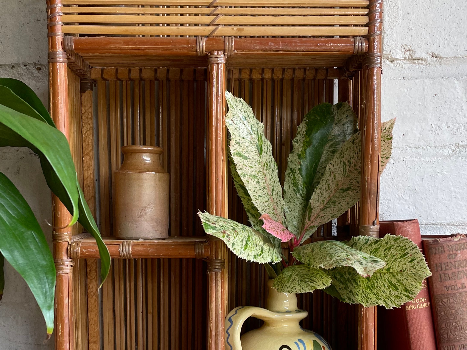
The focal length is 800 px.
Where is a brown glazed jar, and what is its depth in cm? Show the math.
Position in the image: (141, 194)
Edges: (140, 238), (141, 146)
Span in pixels = √((141 − 140)² + (238 − 146)²) = 92 px
True span ≈ 7.4 cm
Depth = focal length × true span / span in pixels = 800 × 7.4 / 92 = 64.3 cm
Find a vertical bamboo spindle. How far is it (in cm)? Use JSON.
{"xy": [59, 211], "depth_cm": 60.5}
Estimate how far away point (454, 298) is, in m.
0.619
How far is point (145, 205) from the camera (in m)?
0.638
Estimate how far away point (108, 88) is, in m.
0.713
